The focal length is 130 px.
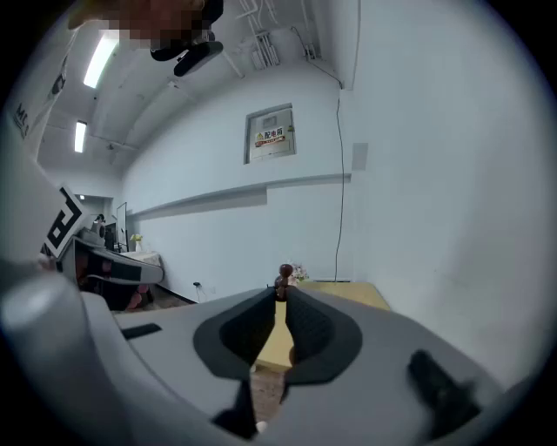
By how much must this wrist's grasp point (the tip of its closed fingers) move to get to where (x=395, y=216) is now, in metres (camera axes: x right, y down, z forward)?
(0.550, -0.079, 0.401)

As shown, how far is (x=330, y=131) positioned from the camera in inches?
33.32

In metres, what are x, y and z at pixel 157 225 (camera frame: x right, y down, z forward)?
(-2.033, 0.052, 1.706)

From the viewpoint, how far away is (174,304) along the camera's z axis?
1.498 meters

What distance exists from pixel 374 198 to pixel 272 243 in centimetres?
80.1

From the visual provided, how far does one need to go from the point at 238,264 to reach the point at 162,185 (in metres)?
1.567

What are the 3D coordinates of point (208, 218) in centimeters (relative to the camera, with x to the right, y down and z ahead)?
(-80.9, -4.3, 135.8)

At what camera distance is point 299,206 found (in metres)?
0.987

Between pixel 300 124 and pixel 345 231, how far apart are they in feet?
2.978

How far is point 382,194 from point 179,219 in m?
2.125

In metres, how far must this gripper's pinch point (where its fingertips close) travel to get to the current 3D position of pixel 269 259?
1.101

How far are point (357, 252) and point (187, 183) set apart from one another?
177.7 cm

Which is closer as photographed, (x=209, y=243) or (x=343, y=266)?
(x=343, y=266)

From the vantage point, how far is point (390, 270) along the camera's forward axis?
546 millimetres

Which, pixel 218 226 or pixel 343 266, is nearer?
pixel 343 266

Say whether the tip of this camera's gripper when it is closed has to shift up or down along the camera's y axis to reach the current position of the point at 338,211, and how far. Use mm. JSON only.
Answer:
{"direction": "up", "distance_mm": 132}

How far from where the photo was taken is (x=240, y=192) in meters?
1.233

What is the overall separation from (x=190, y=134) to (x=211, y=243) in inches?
54.68

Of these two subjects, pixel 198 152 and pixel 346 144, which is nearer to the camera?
pixel 346 144

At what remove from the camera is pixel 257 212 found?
119.0 centimetres

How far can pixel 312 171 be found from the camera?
900mm

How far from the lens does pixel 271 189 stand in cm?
104.6

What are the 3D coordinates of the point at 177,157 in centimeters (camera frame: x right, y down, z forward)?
(-134.8, -84.1, 134.4)

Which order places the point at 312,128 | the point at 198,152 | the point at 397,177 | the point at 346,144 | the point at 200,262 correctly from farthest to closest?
the point at 200,262 > the point at 198,152 > the point at 312,128 > the point at 346,144 > the point at 397,177

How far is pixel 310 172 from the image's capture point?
90.5 centimetres

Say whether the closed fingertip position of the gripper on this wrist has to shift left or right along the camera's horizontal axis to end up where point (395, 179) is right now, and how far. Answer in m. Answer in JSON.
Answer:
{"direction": "right", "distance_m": 0.535}

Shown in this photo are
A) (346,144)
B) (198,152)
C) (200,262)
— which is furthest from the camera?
(200,262)
